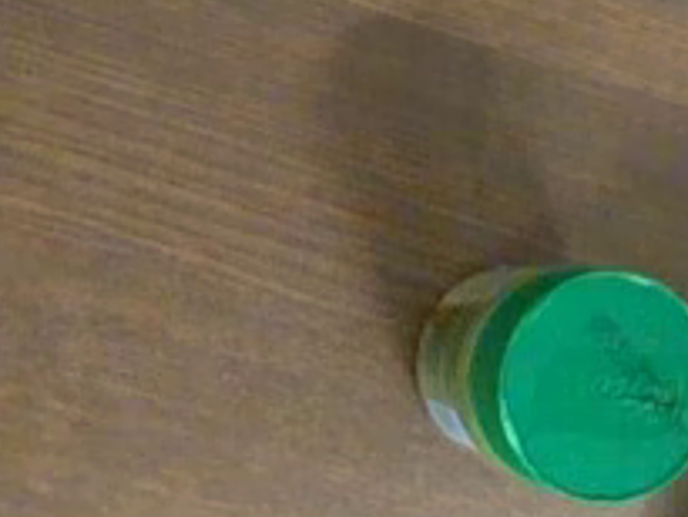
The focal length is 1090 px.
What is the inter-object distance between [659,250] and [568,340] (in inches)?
4.73

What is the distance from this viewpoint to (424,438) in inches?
15.16

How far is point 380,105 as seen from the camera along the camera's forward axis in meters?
0.383

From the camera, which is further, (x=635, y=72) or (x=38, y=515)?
(x=635, y=72)

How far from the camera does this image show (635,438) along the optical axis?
30.9 centimetres

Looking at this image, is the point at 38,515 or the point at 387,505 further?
the point at 387,505

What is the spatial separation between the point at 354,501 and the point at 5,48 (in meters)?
0.194

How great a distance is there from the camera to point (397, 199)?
38.4 centimetres

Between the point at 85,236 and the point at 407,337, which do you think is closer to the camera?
the point at 85,236

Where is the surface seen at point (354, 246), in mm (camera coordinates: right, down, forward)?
(3, -4, 381)

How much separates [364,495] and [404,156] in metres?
0.119

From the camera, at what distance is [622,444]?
1.012ft

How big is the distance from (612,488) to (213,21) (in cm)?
19.8

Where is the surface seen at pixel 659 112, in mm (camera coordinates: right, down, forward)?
(114, -52, 406)

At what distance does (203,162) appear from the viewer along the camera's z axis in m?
0.370

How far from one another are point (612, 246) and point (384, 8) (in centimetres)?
11.8

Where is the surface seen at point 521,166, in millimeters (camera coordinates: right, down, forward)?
(62, -32, 395)

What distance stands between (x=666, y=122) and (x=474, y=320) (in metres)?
0.130

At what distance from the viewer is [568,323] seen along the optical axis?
11.81 inches

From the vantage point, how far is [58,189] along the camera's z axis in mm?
359

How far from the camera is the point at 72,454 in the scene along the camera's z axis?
1.175 ft
